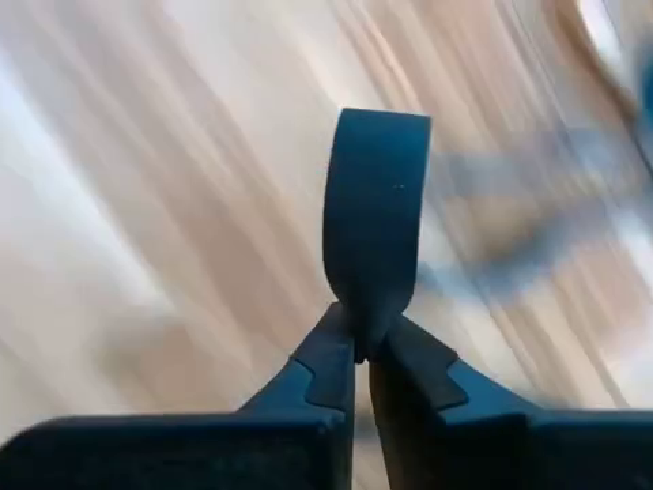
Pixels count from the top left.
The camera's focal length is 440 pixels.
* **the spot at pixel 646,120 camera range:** 7 inches.
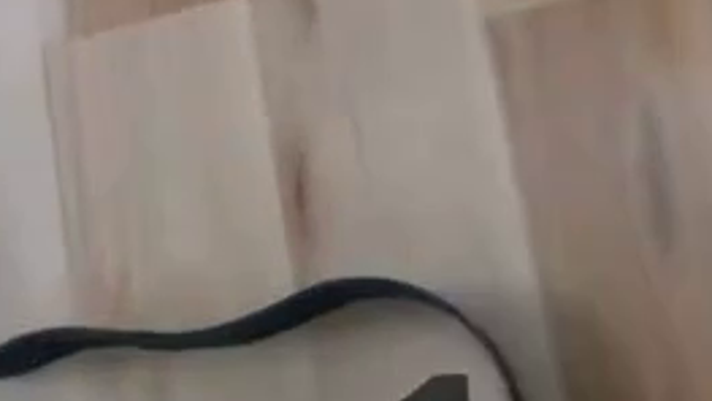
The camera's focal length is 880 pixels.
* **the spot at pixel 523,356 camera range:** 6 inches.
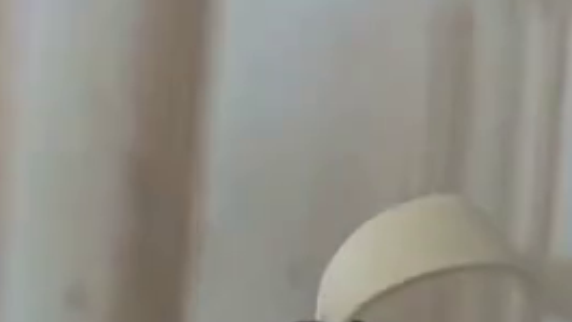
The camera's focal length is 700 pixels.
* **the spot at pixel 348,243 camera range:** 6 inches.
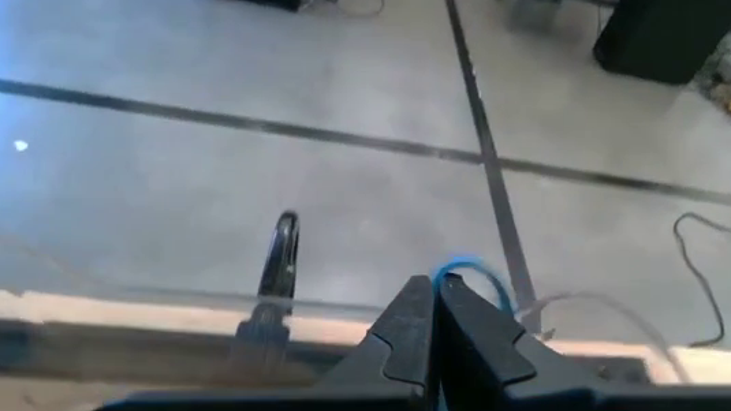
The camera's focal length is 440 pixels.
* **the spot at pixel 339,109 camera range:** 75 inches.
